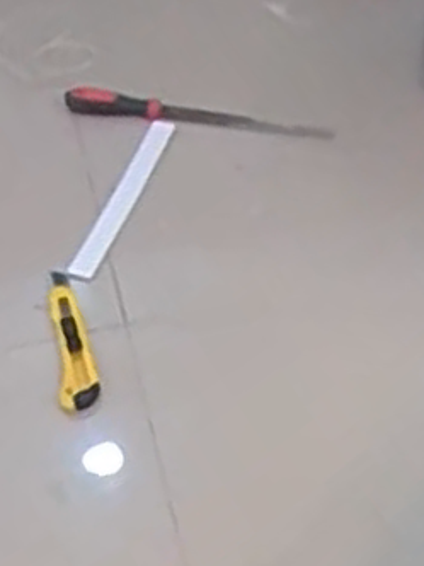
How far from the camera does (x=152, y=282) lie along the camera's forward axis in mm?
1059

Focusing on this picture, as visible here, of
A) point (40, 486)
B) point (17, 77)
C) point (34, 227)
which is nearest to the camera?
point (40, 486)

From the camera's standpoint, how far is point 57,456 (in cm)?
95.0

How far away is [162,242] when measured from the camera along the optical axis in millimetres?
1083

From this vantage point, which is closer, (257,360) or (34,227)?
(257,360)

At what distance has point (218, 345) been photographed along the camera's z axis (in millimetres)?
1003

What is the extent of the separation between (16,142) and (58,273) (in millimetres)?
211

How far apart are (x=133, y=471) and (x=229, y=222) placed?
0.29m

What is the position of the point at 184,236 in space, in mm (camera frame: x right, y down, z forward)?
(-26, -46, 1088)

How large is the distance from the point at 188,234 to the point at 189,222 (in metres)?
0.01

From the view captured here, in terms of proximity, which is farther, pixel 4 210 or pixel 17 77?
pixel 17 77

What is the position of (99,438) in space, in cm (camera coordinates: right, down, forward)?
(-9.7, 13.6, 95.5)

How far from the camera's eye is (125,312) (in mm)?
1034

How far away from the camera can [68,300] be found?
102.9 cm

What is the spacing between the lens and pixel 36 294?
103.1 centimetres

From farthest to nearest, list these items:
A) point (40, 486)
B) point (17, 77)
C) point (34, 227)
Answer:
1. point (17, 77)
2. point (34, 227)
3. point (40, 486)

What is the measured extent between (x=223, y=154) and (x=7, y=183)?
0.744 feet

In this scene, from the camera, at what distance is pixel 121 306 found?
1037mm

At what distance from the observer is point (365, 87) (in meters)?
1.16

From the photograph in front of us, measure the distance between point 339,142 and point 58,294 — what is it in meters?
0.35

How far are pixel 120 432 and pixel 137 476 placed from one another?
4.9cm

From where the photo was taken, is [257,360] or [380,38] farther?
[380,38]

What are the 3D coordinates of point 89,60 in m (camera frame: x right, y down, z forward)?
(-0.137, -0.251, 1.260)
